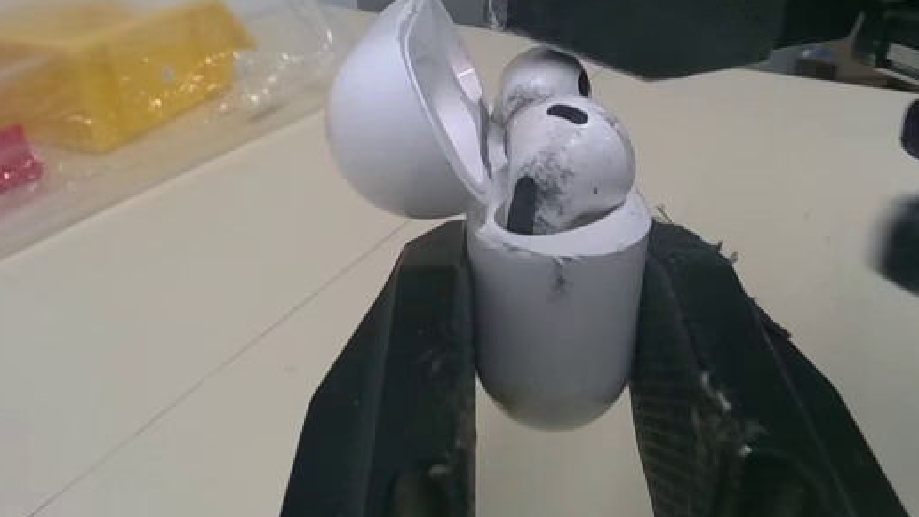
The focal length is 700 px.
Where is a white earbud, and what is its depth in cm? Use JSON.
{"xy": [569, 151], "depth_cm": 7.2}
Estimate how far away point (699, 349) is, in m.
0.064
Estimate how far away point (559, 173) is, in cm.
7.2
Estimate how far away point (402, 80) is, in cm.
7.2
